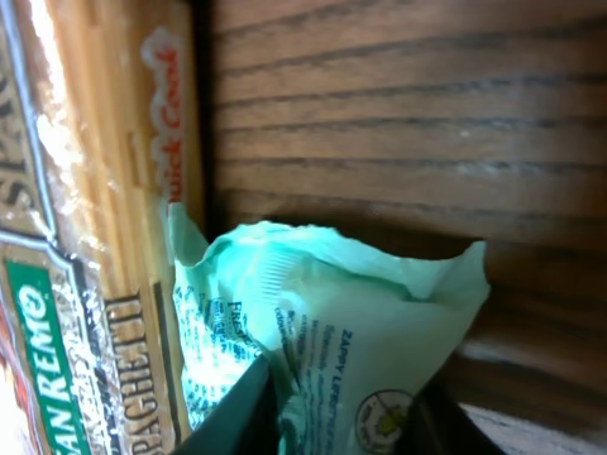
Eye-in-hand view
what is distance of the spot at pixel (483, 161) to the camera
around 7.2 centimeters
For this image, determine the depth of the spot at pixel (430, 330).
around 7.3 centimeters
I want the one farther from the camera, the spot at pixel (151, 436) or the spot at pixel (506, 143).
the spot at pixel (151, 436)
Is the spot at pixel (248, 406) more remote from the camera than the spot at pixel (197, 130)?
no
